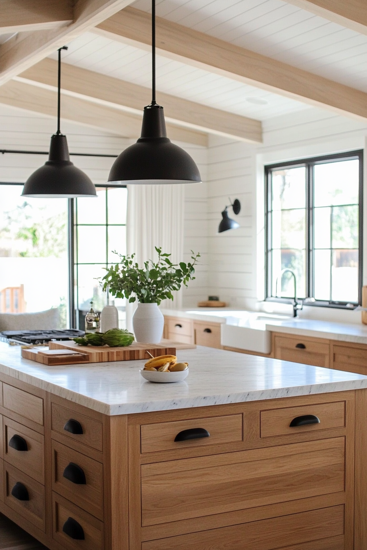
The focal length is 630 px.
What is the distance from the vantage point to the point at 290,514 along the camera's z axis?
256cm

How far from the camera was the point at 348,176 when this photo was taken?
5.29 m

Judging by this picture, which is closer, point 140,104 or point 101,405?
point 101,405

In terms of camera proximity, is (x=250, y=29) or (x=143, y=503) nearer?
(x=143, y=503)

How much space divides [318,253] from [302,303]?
0.46 meters

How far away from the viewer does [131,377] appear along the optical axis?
2.78 metres

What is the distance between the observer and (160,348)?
337 centimetres

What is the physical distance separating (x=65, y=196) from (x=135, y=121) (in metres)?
3.05

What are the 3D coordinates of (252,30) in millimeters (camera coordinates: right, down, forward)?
(431, -1538, 3971)

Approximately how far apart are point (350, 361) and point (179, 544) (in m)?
2.31

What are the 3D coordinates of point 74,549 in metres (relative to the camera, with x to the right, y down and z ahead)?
(-0.43, 1.09, 2.51)

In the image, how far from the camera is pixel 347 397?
271cm

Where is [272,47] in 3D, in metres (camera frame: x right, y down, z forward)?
(0.60, -1.51, 4.21)

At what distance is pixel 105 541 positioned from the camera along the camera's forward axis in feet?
7.38

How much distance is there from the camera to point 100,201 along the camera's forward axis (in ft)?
21.6

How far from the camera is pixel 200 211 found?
695 centimetres

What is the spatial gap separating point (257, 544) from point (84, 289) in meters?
4.32

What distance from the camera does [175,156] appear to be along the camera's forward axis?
268 cm

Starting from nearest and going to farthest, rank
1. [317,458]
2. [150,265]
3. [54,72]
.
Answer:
[317,458] → [54,72] → [150,265]

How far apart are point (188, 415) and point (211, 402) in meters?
0.10

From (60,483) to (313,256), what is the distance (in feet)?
11.9

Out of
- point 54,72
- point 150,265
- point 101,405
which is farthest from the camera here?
point 150,265
